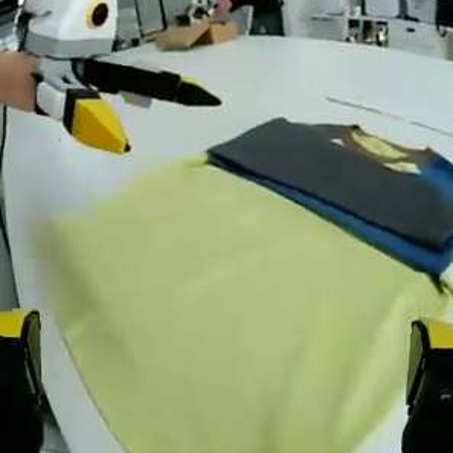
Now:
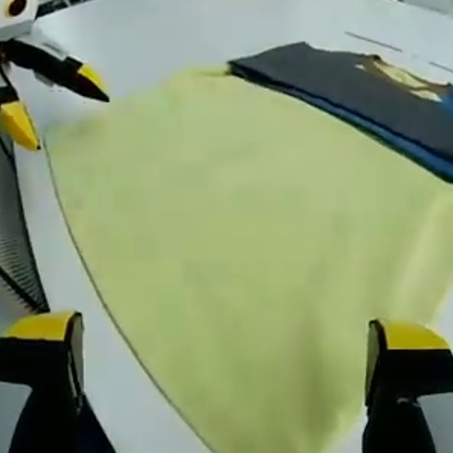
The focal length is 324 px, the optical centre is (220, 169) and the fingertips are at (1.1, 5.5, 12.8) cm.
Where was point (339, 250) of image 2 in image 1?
[301, 358]
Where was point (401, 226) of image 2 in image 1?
[364, 327]
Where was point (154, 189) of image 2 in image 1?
[135, 301]
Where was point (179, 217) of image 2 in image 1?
[157, 329]
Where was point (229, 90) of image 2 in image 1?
[206, 183]
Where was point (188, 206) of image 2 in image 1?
[165, 318]
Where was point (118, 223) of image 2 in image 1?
[104, 335]
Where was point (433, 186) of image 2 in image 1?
[402, 279]
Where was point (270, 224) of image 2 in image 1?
[239, 335]
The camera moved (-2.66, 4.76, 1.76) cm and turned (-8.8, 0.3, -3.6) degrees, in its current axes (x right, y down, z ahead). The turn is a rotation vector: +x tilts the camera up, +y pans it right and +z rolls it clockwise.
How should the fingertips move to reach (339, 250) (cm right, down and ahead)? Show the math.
Match in image 1: (301, 358)
Lens distortion: large, but it mostly cancels out here
Corrected for the turn = (301, 358) rotated by (8.8, -0.3, 3.6) degrees = (284, 300)
Shift in x = 284 - 339 = -55 px
Pixels from centre = 284 - 220 = 64 px
Depth = (focal length * move right - pixels from centre * move ahead) / shift = (324 * (-2.66) - 64 * 1.76) / (-55) = (-861.84 - 112.64) / (-55) = -974.48 / (-55) = 17.7 cm
Right of the camera ≈ 7.0 cm
Down from the camera ≈ 4.8 cm
From the fingertips = (right, down, depth) - fingertips = (7.0, 4.8, 17.7) - (1.1, 5.5, 12.8) = (5.9, -0.7, 4.9) cm
Between the fingers? no
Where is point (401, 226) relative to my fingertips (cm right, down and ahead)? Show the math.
Match in image 1: (364, 327)
Lens distortion: large, but it mostly cancels out here
Corrected for the turn = (364, 327) rotated by (8.8, -0.3, 3.6) degrees = (345, 277)
Shift in x = 345 - 401 = -56 px
Pixels from centre = 345 - 220 = 125 px
Depth = (focal length * move right - pixels from centre * move ahead) / shift = (324 * (-2.66) - 125 * 1.76) / (-56) = (-861.84 - 220) / (-56) = -1081.84 / (-56) = 19.3 cm
Right of the camera ≈ 12.3 cm
Down from the camera ≈ 3.9 cm
From the fingertips = (right, down, depth) - fingertips = (12.3, 3.9, 19.3) - (1.1, 5.5, 12.8) = (11.2, -1.6, 6.5) cm
Between the fingers? no
